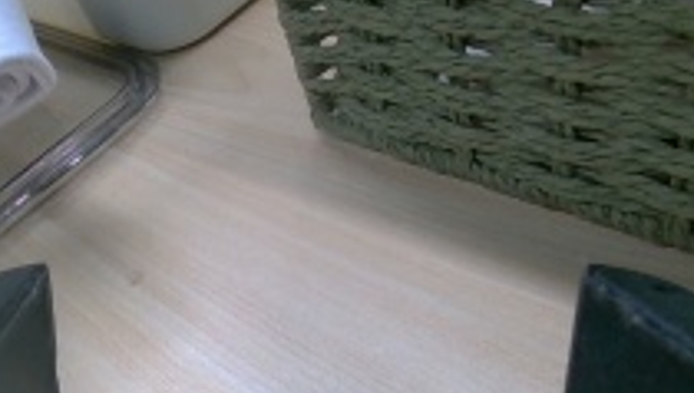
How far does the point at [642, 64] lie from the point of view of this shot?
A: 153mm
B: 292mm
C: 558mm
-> A
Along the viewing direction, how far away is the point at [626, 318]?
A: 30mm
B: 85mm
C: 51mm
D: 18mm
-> B
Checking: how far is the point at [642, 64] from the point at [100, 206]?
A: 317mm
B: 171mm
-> B
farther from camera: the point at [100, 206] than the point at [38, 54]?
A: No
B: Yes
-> B
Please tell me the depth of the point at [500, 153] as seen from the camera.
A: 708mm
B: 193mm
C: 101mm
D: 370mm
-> B
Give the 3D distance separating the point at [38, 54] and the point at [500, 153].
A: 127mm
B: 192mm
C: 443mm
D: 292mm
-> A
